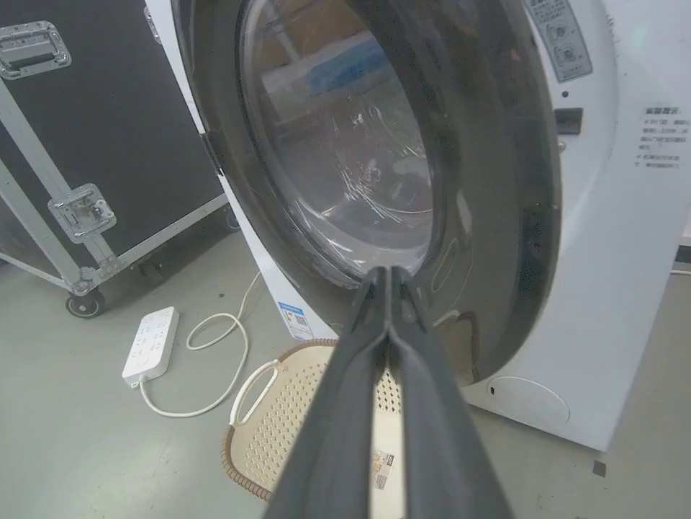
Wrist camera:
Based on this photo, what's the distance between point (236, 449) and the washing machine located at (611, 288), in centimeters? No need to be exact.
The distance is about 50 centimeters.

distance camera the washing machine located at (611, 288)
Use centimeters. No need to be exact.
About 32 centimeters.

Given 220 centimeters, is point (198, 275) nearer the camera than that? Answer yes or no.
Yes

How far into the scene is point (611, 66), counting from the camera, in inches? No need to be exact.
It's about 9 inches away.

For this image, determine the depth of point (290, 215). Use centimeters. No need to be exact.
Approximately 52 centimeters.

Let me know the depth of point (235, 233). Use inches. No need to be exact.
57 inches or so.

